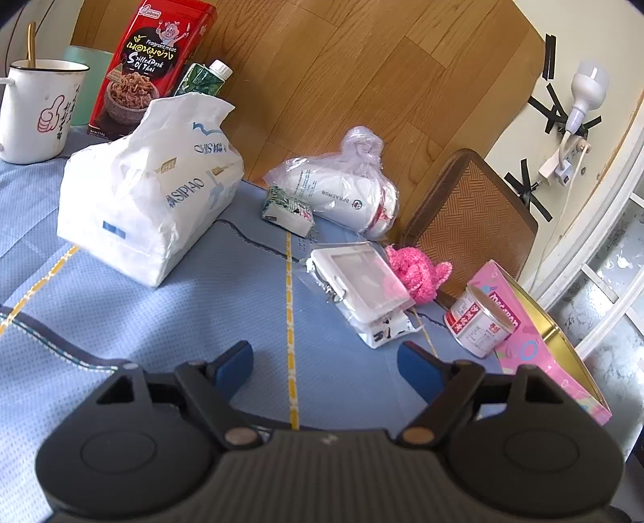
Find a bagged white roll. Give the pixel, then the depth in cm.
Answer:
(342, 185), 37.9 cm

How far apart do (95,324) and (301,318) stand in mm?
136

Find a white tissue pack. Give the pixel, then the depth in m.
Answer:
[149, 189], 0.126 m

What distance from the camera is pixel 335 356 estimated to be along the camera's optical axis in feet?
0.65

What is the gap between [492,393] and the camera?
8.3cm

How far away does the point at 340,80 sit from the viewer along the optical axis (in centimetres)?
37.5

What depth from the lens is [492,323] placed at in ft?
1.00

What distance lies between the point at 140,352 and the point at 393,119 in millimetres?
462

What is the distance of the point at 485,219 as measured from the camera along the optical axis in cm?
51.7

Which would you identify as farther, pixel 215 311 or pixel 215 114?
pixel 215 114

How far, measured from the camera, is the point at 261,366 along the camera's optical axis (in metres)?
0.16

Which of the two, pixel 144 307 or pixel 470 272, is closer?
pixel 144 307

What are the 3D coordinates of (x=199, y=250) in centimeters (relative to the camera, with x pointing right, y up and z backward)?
(-9.2, 1.9, -19.9)

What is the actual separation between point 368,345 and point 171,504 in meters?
0.20

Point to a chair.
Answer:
[467, 217]

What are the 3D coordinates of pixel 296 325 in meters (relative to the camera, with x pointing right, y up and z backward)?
(-0.022, -0.033, -0.201)

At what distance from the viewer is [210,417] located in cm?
6.5

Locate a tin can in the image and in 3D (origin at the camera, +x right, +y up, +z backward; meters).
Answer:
[483,322], at (0.177, -0.052, -0.310)

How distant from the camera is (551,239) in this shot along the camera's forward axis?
64.9 cm

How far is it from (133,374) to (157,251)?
0.266 feet

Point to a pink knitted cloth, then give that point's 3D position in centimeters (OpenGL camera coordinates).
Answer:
(417, 272), at (9.0, 0.5, -29.9)

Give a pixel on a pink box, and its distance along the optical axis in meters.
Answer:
[540, 345], 0.301 meters

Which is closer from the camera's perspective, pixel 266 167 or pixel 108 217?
pixel 108 217
